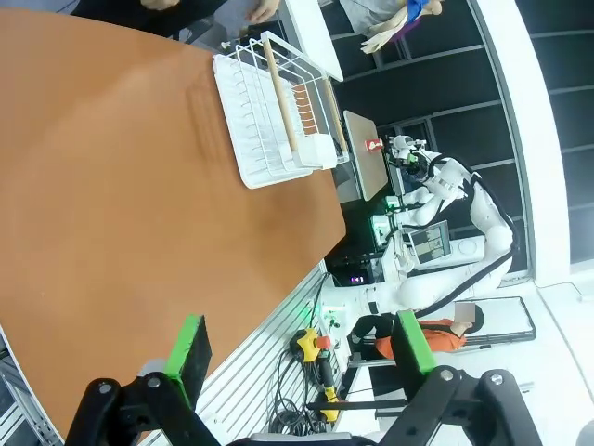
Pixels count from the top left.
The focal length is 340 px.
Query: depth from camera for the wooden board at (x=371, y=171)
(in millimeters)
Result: 2372 millimeters
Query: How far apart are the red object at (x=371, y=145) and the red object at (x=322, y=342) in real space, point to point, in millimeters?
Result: 1805 millimeters
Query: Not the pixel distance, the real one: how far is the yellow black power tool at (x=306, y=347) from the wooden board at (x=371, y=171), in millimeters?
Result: 1712 millimeters
